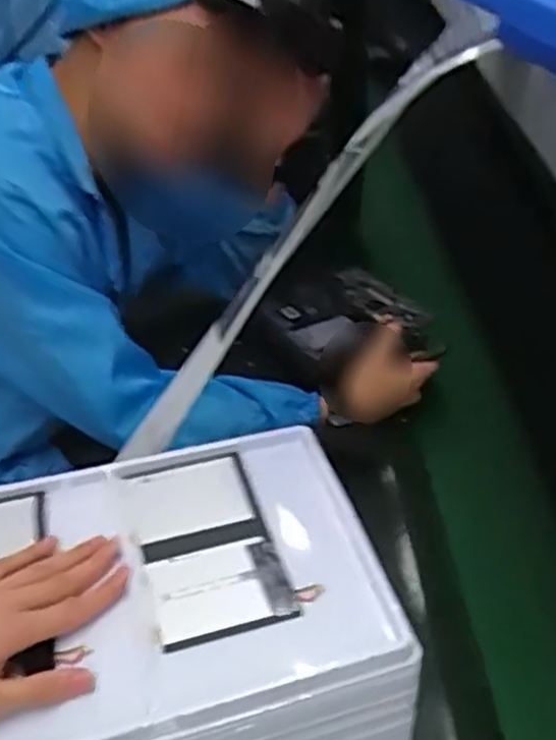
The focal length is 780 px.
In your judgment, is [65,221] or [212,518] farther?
[65,221]

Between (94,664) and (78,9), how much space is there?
68.7 centimetres

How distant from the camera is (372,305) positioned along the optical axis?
3.543 ft

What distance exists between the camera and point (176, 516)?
58.4cm

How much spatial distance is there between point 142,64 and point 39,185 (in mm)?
179

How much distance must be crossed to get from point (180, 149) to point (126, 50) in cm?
10.5

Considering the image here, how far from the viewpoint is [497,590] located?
30.68 inches

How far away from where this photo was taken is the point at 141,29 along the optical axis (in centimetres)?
90.5

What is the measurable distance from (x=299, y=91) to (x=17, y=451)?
0.513 metres

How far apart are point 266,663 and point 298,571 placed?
0.267 feet

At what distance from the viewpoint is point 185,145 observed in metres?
0.962

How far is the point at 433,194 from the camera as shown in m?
1.478

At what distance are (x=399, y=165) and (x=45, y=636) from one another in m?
1.149

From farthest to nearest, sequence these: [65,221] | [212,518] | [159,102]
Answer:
[159,102], [65,221], [212,518]

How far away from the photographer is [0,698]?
0.437 meters

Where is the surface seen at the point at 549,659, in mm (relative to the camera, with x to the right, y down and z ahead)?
(261, 277, 687)

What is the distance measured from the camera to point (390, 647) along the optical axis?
45.7 centimetres

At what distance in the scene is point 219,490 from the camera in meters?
0.607

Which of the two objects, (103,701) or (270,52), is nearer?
(103,701)

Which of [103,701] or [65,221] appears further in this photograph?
[65,221]

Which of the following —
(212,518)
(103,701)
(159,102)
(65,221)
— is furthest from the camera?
(159,102)

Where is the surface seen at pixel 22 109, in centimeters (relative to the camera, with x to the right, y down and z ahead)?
(-24.6, -24.1, 89.9)

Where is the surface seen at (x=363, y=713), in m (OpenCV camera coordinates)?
(0.055, 0.226, 0.476)
